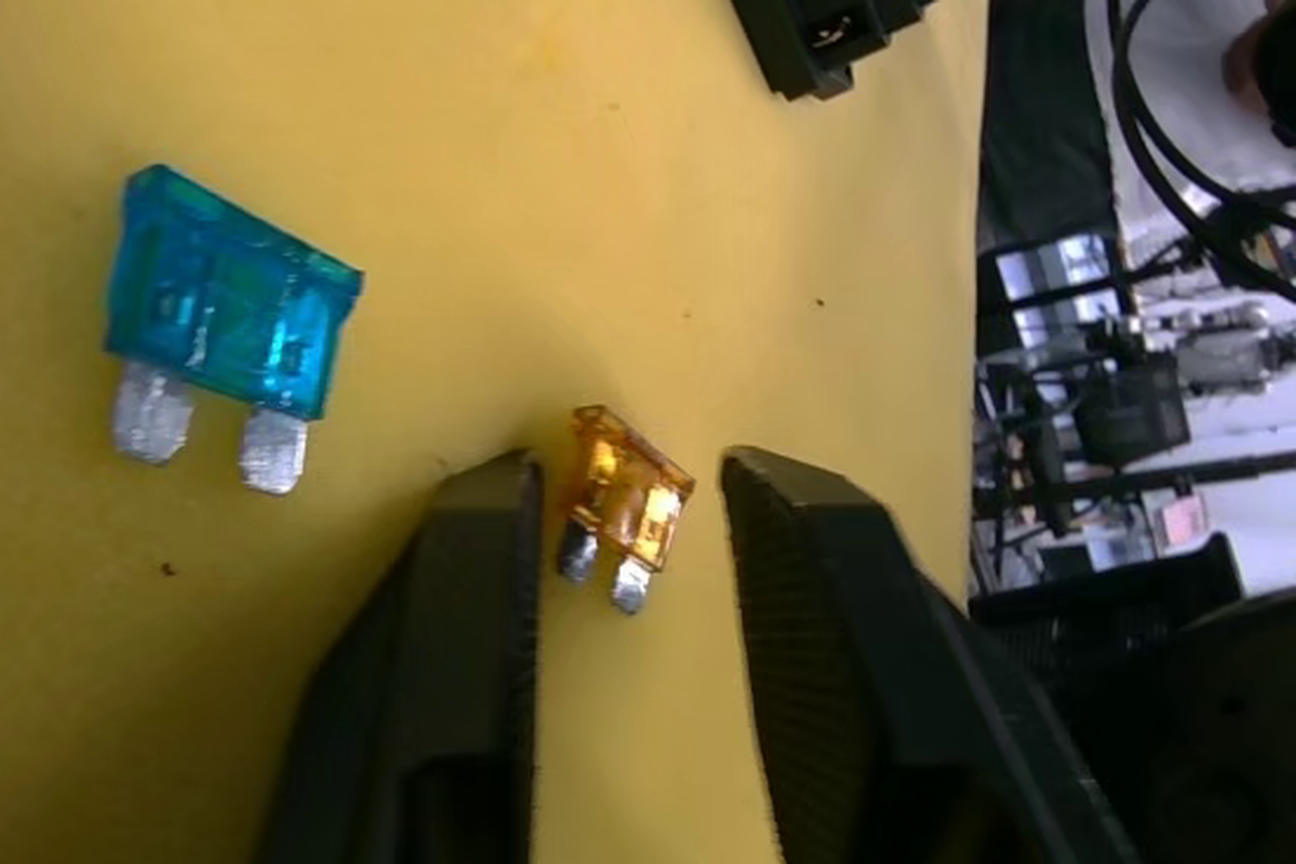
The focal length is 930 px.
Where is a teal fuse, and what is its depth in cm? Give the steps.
Position in the image: (224, 304)
Edge pixels: (108, 299), (333, 368)
Apparent span = √((333 - 108)² + (368 - 299)²) = 235 px
Real span ≈ 1.8 cm
Distance = focal length · real span / apparent span = 930 · 1.8 / 235 = 7.1 cm
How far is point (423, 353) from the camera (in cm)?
8.9
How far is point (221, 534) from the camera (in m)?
0.069
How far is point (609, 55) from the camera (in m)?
0.130
